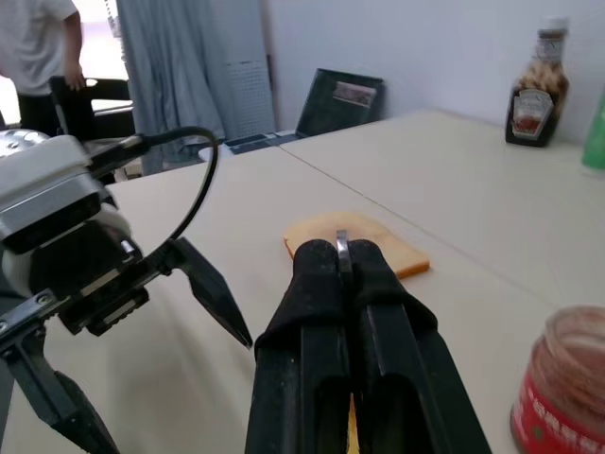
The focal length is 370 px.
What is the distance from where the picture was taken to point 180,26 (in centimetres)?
137.7

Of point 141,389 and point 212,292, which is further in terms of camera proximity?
point 141,389

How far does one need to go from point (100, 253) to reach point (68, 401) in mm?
66

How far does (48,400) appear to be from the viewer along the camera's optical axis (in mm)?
149

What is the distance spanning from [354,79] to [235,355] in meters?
0.947

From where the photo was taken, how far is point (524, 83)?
1.915 ft

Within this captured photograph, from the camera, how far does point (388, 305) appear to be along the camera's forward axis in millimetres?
67

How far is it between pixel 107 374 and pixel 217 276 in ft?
0.456

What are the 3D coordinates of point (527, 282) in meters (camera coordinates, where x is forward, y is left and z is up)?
(0.330, -0.205, -0.050)

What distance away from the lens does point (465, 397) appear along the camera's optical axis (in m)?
0.057

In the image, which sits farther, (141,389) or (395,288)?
(141,389)

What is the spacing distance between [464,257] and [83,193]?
1.104 ft

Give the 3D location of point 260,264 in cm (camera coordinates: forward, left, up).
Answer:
(38.5, 3.9, -3.9)

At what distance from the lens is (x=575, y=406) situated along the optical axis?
0.172 metres

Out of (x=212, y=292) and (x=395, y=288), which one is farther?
(x=212, y=292)

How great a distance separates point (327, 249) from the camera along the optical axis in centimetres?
9.1

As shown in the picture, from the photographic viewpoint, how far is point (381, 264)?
0.081 m

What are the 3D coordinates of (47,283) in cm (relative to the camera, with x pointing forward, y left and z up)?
(17.2, 11.7, -2.6)

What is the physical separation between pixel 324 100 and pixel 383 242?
88.1cm

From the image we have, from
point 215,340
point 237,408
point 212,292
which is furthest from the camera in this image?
point 215,340

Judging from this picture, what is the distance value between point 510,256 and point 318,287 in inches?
14.04

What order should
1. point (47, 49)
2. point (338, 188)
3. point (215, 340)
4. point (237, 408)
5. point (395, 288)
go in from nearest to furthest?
point (395, 288) → point (237, 408) → point (215, 340) → point (338, 188) → point (47, 49)

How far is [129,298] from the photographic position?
21.5cm
